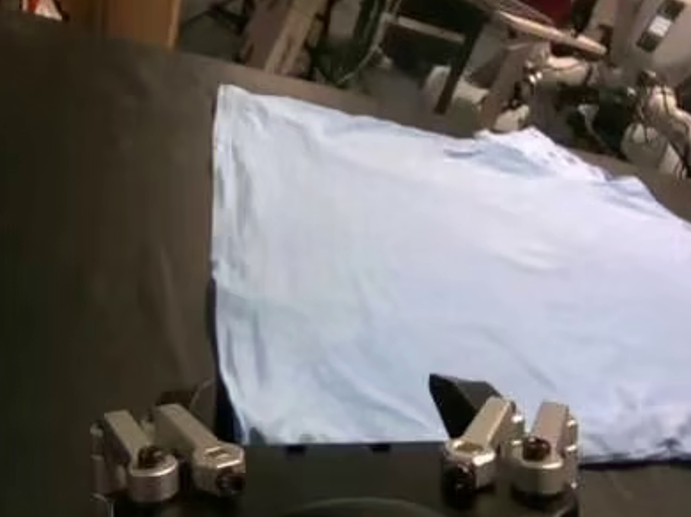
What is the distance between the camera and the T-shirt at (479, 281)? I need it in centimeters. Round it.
45 centimeters

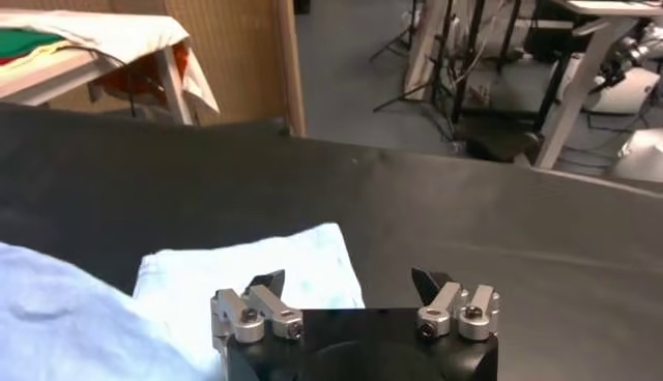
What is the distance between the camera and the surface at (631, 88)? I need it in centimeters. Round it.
202 centimeters

